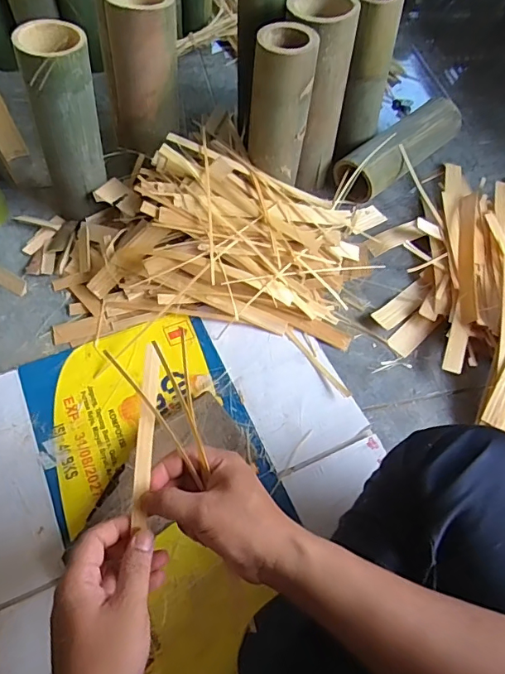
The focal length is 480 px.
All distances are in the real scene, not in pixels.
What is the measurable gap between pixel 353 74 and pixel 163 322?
1.592 feet

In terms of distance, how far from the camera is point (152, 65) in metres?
0.688

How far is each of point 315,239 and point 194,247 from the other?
17.9cm

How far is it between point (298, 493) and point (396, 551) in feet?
0.628

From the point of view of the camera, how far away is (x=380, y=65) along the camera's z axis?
29.96 inches

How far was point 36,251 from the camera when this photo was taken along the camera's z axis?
2.484 ft

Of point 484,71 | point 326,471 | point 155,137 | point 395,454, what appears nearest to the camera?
point 395,454

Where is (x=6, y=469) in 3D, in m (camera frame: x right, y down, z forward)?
(-0.299, 0.160, 0.585)

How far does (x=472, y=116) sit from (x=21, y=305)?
996 millimetres

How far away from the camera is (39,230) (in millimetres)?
792

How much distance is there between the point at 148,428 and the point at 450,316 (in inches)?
19.43

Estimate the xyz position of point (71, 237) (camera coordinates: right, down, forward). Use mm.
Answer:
(-284, -156, 757)

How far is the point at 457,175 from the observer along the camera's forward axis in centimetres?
85.1

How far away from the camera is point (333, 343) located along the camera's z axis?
0.704 metres

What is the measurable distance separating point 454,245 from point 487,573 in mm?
531

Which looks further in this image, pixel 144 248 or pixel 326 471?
pixel 144 248

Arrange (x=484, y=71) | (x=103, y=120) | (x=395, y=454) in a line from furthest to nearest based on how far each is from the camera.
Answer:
(x=484, y=71) > (x=103, y=120) > (x=395, y=454)

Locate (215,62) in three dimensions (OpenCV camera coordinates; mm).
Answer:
(-81, -604, 1062)

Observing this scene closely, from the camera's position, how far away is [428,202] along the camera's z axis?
0.833 m

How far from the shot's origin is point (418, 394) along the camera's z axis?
0.676 meters

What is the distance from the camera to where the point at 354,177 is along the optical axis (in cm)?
76.7

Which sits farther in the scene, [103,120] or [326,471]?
[103,120]

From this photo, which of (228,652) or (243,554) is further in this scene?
(228,652)
